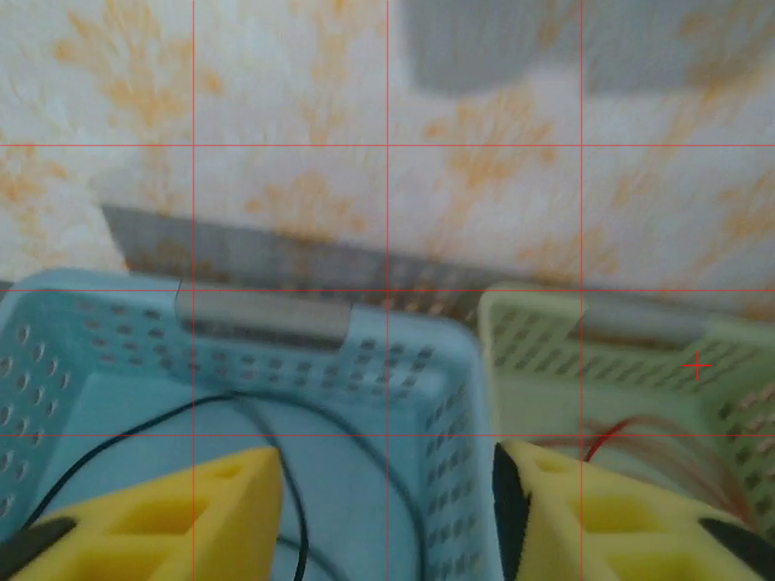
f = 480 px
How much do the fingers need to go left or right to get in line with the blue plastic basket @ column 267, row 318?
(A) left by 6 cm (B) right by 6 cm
A
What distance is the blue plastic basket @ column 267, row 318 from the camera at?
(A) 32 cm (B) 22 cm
B
